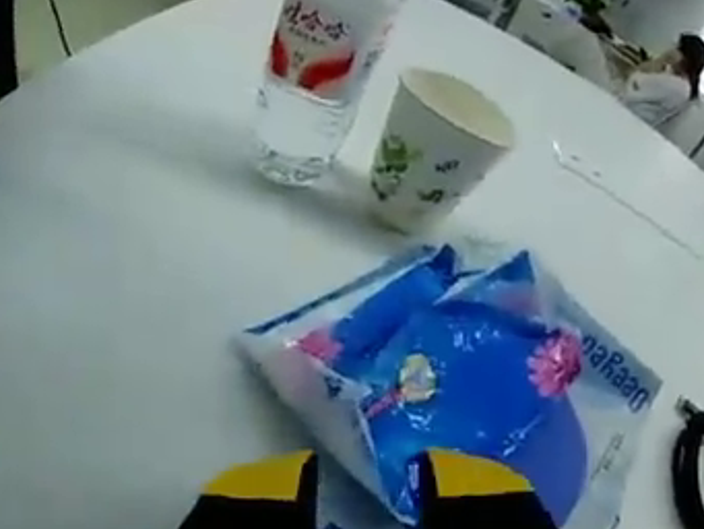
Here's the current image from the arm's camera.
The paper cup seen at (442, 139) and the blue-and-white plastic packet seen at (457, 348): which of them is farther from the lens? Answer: The paper cup.
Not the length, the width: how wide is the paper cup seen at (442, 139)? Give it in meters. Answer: 0.060 meters.
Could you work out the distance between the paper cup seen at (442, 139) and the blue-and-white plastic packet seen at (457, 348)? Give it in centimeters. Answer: 10.1 centimeters.
